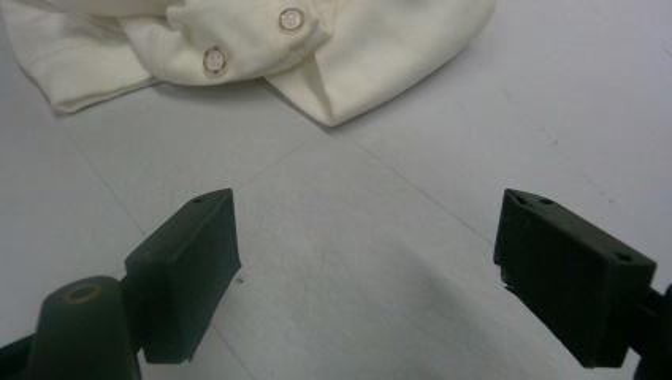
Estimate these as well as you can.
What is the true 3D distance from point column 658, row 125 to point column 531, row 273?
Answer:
6.5 in
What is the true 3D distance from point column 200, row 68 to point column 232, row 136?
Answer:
1.5 in
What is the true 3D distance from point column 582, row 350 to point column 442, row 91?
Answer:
5.8 in
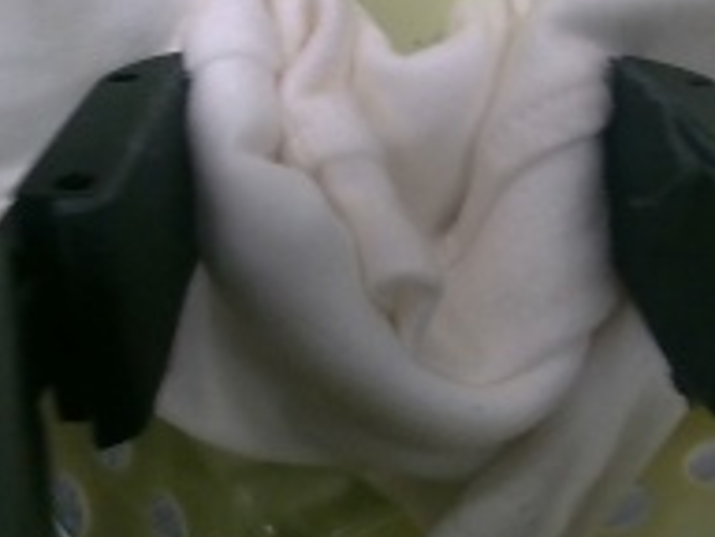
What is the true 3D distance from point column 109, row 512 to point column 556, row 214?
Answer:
2.8 in
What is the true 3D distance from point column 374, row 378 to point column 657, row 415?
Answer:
1.5 in
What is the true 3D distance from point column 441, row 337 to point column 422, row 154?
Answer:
1.0 in
